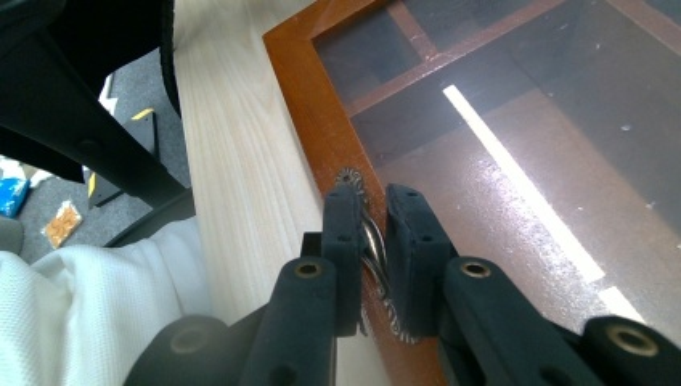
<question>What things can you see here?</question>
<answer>A glass-topped box, gripper jaws, a metal handle, a tabletop, white fabric, and packets on the floor.</answer>
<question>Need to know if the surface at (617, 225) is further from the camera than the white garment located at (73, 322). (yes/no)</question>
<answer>no</answer>
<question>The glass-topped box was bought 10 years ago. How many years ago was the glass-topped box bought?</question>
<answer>10 years ago.</answer>
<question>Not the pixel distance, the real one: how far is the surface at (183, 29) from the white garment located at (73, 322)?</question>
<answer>approx. 10.3 inches</answer>
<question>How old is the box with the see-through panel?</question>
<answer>Can't tell from the photo.</answer>
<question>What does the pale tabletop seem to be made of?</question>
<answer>Wood, or something wood-look.</answer>
